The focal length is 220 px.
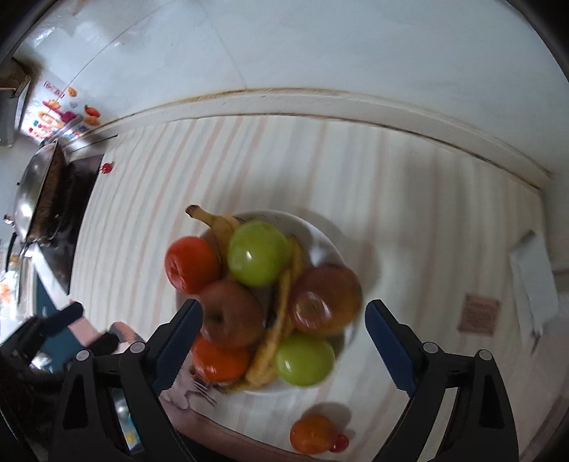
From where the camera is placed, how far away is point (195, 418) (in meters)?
0.242

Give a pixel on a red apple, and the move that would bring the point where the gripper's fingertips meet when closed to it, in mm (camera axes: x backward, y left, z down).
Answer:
(231, 313), offset (-37, 42, 21)

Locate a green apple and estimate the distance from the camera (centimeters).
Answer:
(258, 252), 18.1 centimeters

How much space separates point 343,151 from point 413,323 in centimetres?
23.3

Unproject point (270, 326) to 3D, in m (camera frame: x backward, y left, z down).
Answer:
(-0.209, 0.012, 0.084)

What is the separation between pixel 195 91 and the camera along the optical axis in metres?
0.286

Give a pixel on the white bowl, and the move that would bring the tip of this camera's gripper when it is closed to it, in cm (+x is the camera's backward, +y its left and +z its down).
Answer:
(322,245), offset (-9.6, -4.0, -3.2)

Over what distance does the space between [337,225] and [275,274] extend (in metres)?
0.103

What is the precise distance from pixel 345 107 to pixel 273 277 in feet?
0.799

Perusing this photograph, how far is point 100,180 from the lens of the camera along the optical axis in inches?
15.90

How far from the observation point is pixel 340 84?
0.742 ft

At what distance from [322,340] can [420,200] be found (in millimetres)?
202

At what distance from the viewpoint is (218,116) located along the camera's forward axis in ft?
1.093

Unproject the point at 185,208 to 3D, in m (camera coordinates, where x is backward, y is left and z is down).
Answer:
(-0.309, 0.148, -0.050)

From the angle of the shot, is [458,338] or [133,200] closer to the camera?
[458,338]

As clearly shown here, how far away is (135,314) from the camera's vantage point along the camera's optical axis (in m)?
0.300

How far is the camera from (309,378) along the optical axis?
163mm

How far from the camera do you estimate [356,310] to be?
0.166m

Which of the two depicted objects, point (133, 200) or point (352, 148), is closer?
point (352, 148)

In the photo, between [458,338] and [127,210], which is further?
[127,210]
